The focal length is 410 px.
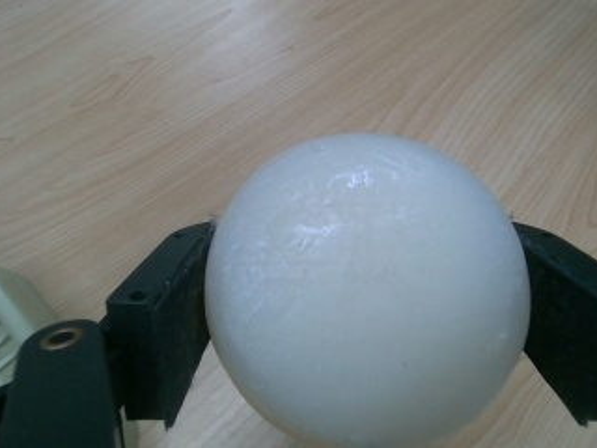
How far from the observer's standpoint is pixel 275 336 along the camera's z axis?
0.07m

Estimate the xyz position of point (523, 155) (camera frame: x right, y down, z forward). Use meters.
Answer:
(0.130, -0.039, 0.227)

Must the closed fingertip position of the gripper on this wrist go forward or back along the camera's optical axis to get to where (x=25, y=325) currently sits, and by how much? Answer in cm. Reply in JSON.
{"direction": "forward", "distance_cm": 4.7}

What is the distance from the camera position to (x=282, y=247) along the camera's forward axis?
0.07m

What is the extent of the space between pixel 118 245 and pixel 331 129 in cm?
13.4

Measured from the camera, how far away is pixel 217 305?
76 mm

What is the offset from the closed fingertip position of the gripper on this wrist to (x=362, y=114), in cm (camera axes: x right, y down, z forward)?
(2.6, -7.4, 13.4)

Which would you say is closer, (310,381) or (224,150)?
(310,381)

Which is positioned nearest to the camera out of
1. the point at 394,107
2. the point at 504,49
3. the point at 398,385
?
the point at 398,385

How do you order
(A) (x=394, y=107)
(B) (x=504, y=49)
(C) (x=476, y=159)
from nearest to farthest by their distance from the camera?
(C) (x=476, y=159)
(A) (x=394, y=107)
(B) (x=504, y=49)

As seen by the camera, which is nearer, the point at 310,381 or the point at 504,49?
the point at 310,381

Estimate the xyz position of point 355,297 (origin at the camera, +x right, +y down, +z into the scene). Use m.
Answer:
(0.010, 0.012, 0.067)

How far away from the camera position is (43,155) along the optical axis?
24.2 cm

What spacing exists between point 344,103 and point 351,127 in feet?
0.07

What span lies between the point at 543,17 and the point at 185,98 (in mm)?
259

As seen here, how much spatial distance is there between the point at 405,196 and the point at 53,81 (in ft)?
0.93

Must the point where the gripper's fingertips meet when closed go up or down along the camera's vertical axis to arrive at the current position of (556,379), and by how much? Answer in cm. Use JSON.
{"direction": "down", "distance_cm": 2.2}

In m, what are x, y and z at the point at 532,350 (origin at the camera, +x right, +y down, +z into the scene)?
(0.049, 0.026, 0.082)

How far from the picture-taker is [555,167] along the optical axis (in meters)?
0.22

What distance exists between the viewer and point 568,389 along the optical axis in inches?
2.83

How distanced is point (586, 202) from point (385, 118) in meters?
0.12

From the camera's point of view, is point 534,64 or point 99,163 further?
point 534,64

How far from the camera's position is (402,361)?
0.213 ft

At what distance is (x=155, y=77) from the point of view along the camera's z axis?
26.9 centimetres

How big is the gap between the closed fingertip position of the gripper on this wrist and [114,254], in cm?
14.5

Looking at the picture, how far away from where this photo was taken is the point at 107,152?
0.792 ft

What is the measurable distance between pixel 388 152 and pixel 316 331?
3.7cm
